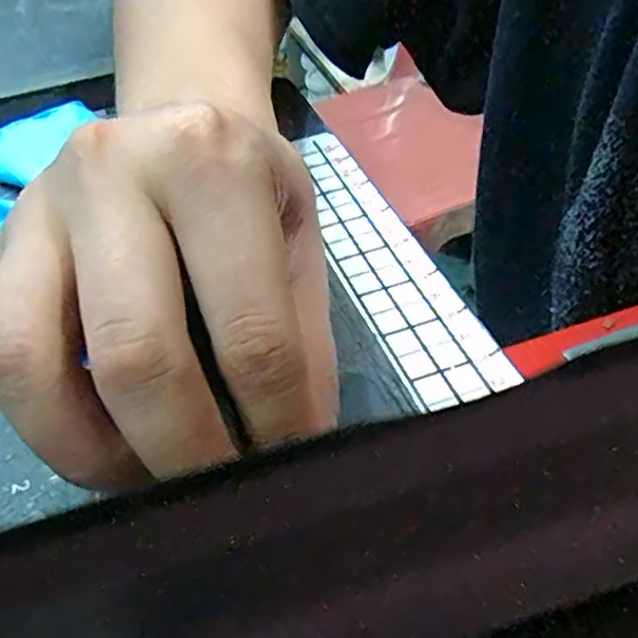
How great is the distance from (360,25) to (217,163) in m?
0.224

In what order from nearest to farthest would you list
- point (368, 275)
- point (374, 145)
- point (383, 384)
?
point (383, 384), point (368, 275), point (374, 145)

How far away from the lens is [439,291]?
21.8 centimetres

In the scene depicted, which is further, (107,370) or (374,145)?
(374,145)

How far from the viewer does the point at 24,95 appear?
13.39 inches

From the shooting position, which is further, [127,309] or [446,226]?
[446,226]

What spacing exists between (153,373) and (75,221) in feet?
0.135

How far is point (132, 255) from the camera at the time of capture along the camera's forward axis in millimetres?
123

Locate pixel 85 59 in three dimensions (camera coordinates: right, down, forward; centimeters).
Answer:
(-12.9, -14.1, 35.7)

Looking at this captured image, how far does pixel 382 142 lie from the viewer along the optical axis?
46.49 inches

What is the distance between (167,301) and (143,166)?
0.032 m

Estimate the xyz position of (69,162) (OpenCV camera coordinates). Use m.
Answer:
(-0.053, -0.033, 0.136)

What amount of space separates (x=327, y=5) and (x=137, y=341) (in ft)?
0.828

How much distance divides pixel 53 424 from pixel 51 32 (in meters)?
0.344

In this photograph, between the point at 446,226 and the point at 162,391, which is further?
the point at 446,226

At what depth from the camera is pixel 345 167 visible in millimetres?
273

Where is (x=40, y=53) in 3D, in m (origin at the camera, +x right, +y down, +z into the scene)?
(-0.158, -0.149, 0.367)

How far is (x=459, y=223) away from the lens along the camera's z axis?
0.935 m

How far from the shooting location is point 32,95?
0.340 m

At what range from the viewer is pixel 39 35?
0.387 meters

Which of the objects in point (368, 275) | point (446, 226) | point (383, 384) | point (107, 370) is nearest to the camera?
point (107, 370)

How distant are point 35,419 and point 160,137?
63 millimetres

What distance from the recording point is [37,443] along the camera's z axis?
127 mm
